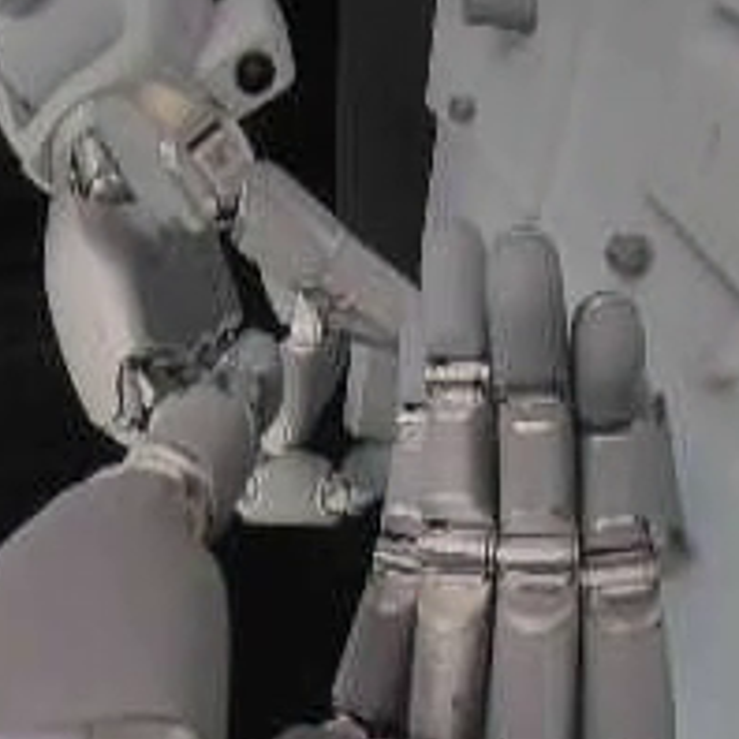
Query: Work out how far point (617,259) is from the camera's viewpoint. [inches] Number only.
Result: 8
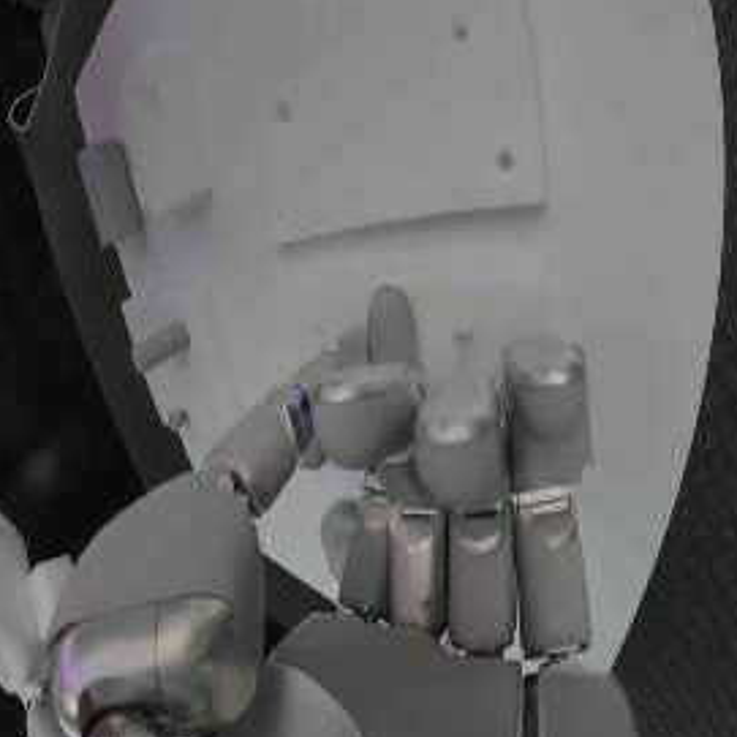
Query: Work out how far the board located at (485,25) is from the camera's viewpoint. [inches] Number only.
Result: 3
